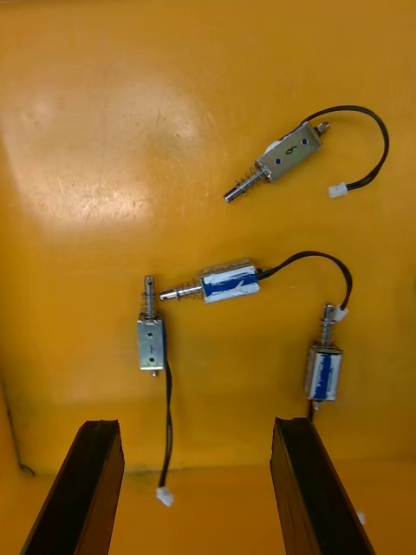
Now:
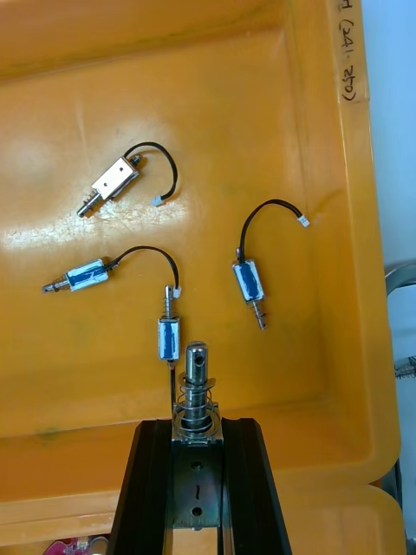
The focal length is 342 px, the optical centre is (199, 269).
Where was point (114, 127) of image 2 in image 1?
[293, 78]
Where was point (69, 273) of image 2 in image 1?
[206, 279]
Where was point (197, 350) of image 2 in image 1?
moved
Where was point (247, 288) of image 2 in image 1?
out of view
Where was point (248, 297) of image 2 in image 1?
out of view
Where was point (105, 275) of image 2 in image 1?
[256, 286]
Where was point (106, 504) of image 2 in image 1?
out of view
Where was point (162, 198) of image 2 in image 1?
[348, 186]
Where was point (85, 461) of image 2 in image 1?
[207, 524]
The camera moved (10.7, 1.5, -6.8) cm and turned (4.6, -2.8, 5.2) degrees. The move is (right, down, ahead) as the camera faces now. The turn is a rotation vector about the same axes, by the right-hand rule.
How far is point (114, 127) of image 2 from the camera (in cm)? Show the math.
Match in image 1: (293, 78)
Lens distortion: small
Corrected for the turn = (293, 78) rotated by (-4.6, 2.8, -5.2) degrees = (291, 102)
Parallax in x = 291 - 114 = 177 px
Pixels from centre = 291 - 199 = 92 px
Depth = (focal length * move right - pixels from centre * move ahead) / parallax = (342 * 10.7 - 92 * (-6.8)) / 177 = (3659.4 - (-625.6)) / 177 = 4285 / 177 = 24.2 cm
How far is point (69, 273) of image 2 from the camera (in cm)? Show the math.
Match in image 1: (206, 279)
Lens distortion: small
Corrected for the turn = (206, 279) rotated by (-4.6, 2.8, -5.2) degrees = (225, 305)
Parallax in x = 225 - 69 = 156 px
Pixels from centre = 225 - 199 = 26 px
Depth = (focal length * move right - pixels from centre * move ahead) / parallax = (342 * 10.7 - 26 * (-6.8)) / 156 = (3659.4 - (-176.8)) / 156 = 3836.2 / 156 = 24.6 cm
